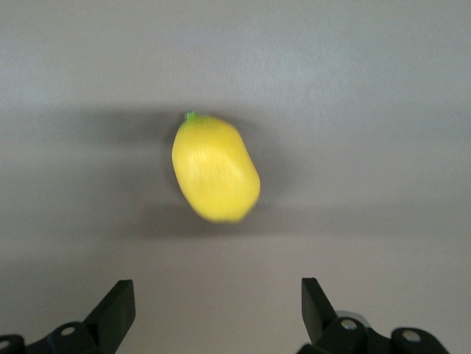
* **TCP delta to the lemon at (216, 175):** 0.004 m left / 0.056 m up / 0.057 m forward.
